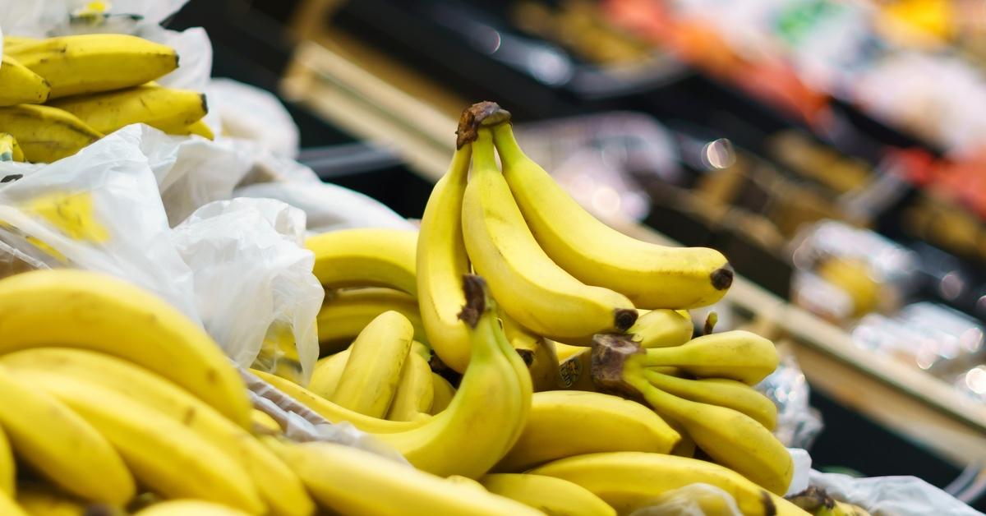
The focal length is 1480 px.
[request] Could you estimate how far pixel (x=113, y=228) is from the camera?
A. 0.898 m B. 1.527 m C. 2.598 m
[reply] A
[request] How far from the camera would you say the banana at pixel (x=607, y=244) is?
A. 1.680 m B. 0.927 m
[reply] B
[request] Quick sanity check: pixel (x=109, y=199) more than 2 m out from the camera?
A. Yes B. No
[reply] B
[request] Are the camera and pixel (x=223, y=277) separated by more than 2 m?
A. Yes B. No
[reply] B
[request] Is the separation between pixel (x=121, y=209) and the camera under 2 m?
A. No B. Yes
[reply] B
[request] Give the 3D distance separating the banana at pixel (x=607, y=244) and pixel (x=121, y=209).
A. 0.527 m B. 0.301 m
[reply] B
